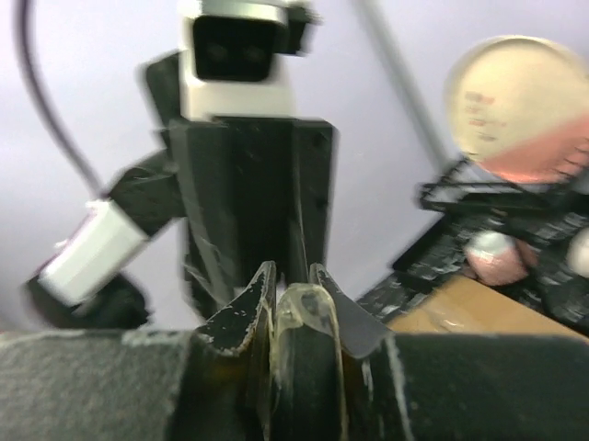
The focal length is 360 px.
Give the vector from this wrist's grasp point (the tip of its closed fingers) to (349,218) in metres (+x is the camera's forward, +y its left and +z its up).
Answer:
(0.765, -0.131, 0.035)

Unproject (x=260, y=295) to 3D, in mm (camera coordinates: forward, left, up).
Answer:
(107, 11, -21)

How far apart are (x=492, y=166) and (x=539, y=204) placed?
0.582 ft

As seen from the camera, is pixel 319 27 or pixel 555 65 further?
pixel 319 27

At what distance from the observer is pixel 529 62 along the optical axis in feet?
1.438

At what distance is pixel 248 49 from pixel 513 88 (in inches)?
17.31

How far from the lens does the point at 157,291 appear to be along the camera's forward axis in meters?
0.786

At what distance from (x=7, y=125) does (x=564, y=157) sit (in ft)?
3.038

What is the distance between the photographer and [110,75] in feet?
2.311

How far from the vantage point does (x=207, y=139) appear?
174mm

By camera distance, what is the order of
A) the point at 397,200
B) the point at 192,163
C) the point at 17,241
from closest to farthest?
the point at 192,163, the point at 17,241, the point at 397,200

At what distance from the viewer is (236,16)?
0.159m

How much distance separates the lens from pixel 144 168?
30.1cm

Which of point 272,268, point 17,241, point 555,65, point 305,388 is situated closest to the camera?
point 305,388

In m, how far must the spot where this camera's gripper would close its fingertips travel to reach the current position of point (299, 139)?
0.076

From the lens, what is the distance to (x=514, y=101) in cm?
48.1

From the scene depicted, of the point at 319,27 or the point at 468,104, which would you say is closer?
the point at 468,104

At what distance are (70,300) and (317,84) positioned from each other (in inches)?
26.62

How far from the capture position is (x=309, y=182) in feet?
0.648

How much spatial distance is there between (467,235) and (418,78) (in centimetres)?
39.3

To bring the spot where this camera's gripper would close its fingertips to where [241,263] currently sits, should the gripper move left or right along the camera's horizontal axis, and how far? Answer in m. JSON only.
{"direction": "left", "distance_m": 0.028}

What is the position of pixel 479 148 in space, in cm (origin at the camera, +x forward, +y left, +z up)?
(56.4, -28.5, 12.0)

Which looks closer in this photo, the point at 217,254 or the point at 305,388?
the point at 305,388

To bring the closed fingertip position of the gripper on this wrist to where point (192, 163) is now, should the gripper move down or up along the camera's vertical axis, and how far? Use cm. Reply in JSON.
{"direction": "up", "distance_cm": 5.0}

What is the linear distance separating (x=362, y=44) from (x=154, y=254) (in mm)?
688

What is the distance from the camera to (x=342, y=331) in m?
0.080

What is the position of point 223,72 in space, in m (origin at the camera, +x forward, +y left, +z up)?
(0.184, 0.038, 0.078)
